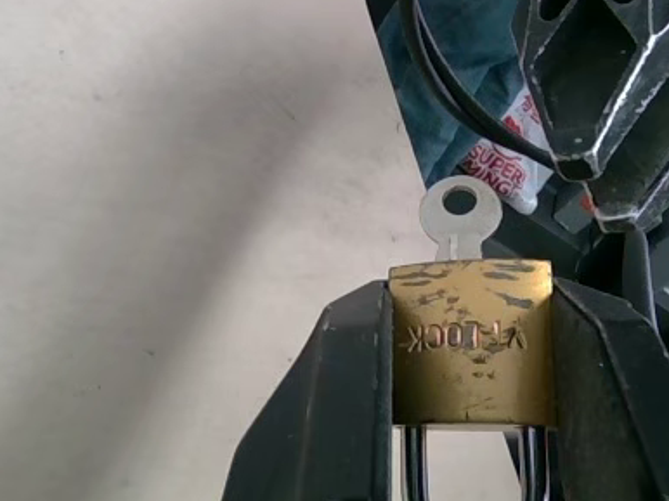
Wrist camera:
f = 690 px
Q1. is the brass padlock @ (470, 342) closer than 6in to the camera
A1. Yes

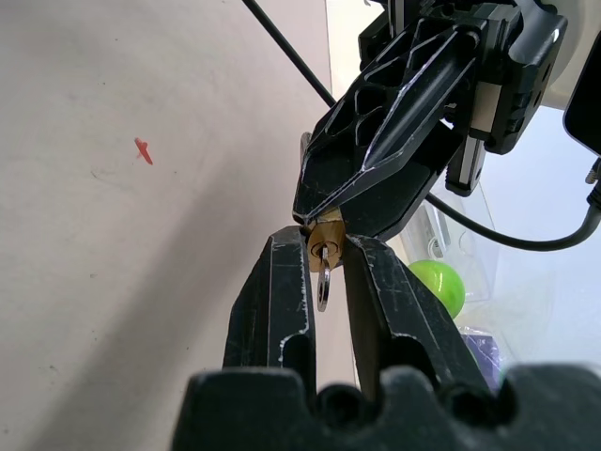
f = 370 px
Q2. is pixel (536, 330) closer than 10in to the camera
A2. No

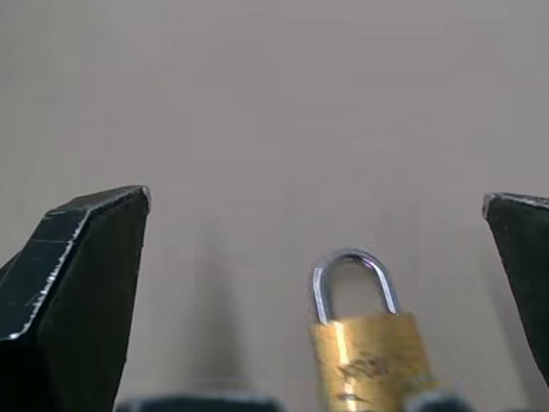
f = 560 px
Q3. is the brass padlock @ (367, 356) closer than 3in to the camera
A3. No

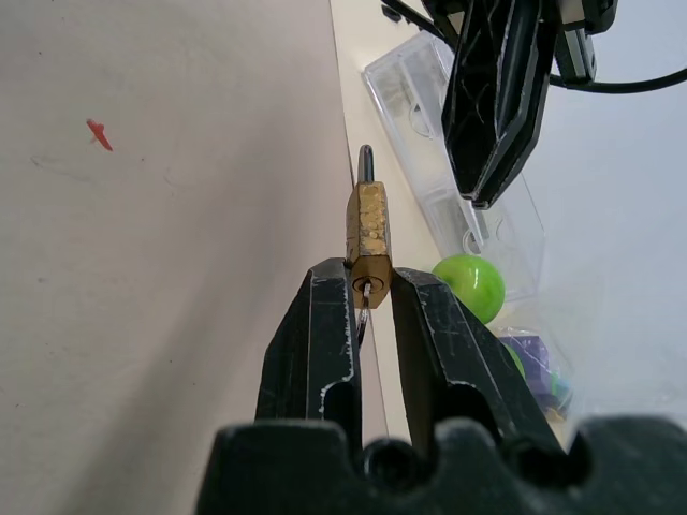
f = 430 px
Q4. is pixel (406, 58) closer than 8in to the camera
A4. No

